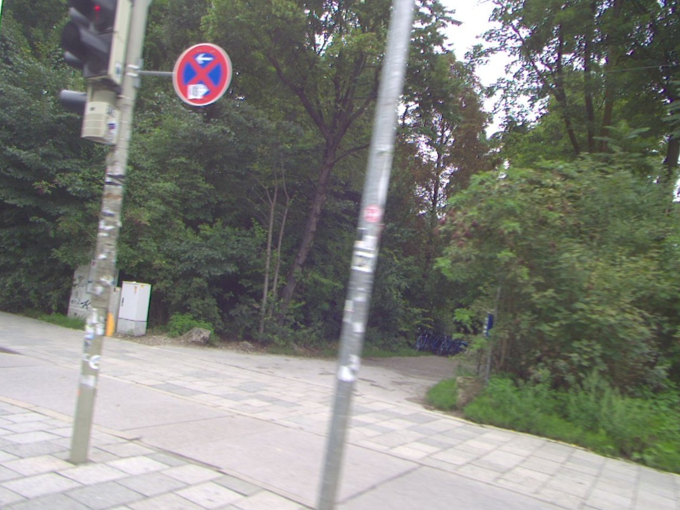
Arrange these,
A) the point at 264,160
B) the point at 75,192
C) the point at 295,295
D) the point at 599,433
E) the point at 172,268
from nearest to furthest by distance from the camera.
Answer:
1. the point at 599,433
2. the point at 75,192
3. the point at 172,268
4. the point at 264,160
5. the point at 295,295

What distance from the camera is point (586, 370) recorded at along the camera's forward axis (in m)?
7.58

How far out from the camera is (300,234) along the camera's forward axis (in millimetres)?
19717

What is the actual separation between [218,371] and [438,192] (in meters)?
27.2

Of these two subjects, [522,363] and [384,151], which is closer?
[384,151]

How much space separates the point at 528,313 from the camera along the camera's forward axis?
28.2 feet

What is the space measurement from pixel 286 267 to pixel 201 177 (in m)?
5.18

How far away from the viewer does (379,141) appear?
2980mm

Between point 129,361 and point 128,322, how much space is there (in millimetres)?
3700

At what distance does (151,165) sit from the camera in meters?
13.7

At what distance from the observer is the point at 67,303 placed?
1351 cm

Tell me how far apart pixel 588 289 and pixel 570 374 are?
1.26m

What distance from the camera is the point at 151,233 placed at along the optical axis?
13042 mm

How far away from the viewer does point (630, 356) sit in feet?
25.8

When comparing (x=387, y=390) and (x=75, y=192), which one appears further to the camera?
(x=75, y=192)

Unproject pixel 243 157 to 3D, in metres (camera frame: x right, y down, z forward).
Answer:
(-2.58, -2.49, 14.67)

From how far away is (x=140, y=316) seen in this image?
1223 centimetres

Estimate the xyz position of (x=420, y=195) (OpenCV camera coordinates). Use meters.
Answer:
(4.62, -3.27, 31.41)

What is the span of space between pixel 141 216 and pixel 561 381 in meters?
9.41

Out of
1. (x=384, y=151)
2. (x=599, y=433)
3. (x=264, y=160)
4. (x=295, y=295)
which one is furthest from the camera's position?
(x=295, y=295)

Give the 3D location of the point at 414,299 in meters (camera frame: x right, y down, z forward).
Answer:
(3.83, 2.22, 27.86)

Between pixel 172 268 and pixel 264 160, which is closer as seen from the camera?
pixel 172 268

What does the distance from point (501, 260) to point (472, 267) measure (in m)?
0.50
